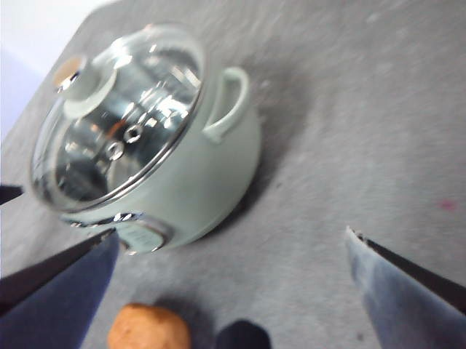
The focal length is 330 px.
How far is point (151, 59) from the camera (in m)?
0.395
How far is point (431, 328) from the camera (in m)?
0.071
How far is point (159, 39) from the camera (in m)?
0.377
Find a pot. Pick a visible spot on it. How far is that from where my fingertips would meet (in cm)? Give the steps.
Where the fingertips would meet: pixel (238, 236), depth ≈ 13.4 cm
Pot: pixel (120, 163), depth ≈ 44.8 cm
Forward = object depth - fingertip depth = 44.8 - 13.4 = 31.4 cm
Right of the fingertips ≈ -16.1 cm
Down from the fingertips ≈ -3.9 cm
Straight-line distance = sqrt(forward^2 + right^2 + down^2) = sqrt(31.4^2 + (-16.1)^2 + (-3.9)^2) = 35.5 cm
